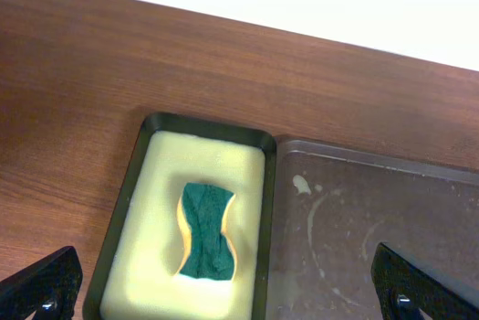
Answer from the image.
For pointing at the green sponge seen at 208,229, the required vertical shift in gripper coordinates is down.
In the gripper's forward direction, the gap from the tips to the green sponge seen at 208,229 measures 212mm.
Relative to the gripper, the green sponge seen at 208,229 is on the left.
